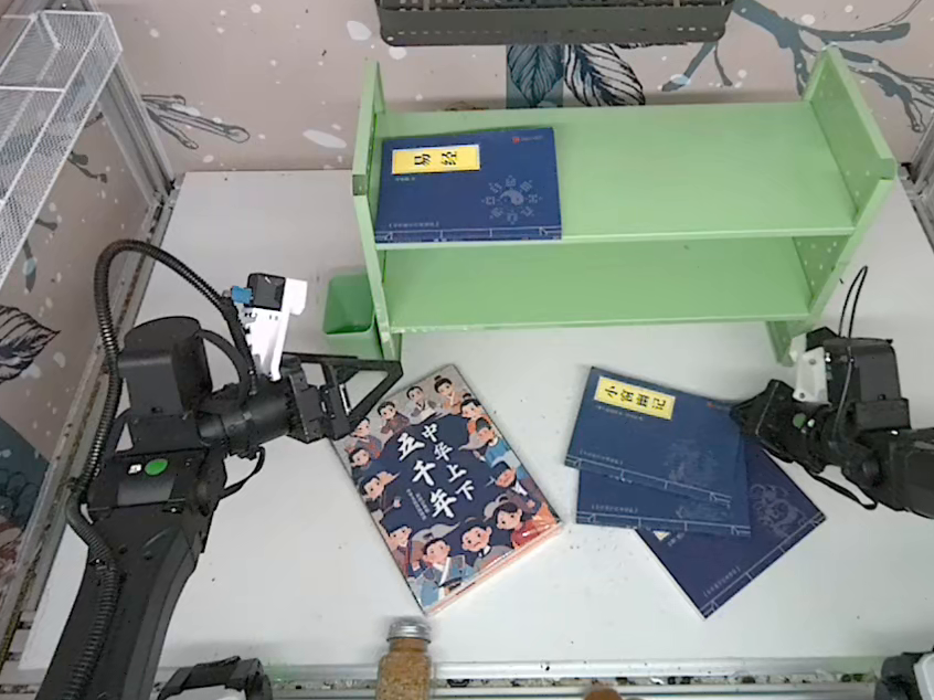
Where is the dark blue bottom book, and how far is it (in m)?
(711, 568), 0.845 m
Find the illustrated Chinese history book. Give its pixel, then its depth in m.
(457, 508), 0.870 m
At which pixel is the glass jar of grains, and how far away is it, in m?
(404, 685), 0.740 m
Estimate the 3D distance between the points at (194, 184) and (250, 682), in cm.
77.7
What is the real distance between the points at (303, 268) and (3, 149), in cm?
37.9
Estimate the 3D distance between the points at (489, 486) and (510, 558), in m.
0.078
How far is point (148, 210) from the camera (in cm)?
124.9
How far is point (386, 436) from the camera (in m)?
0.925
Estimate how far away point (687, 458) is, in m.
0.904
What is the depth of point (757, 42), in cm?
110.7
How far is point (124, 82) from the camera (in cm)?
111.7
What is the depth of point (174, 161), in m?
1.244
